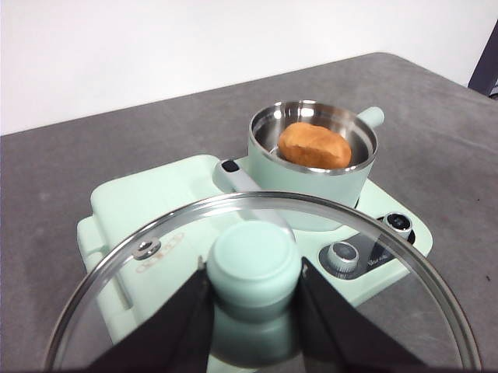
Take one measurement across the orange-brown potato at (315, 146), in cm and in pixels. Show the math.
True size ≈ 8.9 cm
Edge pixels: (279, 138), (351, 155)
Size in pixels = sqrt((351 - 279)^2 + (155 - 138)^2) = 74 px
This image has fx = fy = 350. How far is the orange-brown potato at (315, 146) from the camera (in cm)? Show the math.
Distance from the camera = focal length * true size / size in pixels = 350 * 8.9 / 74 = 42.1 cm
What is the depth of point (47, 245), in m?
0.45
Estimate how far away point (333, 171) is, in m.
0.38
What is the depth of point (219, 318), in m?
0.11
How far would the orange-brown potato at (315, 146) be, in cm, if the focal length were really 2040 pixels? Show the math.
Distance from the camera = focal length * true size / size in pixels = 2040 * 8.9 / 74 = 245.4 cm
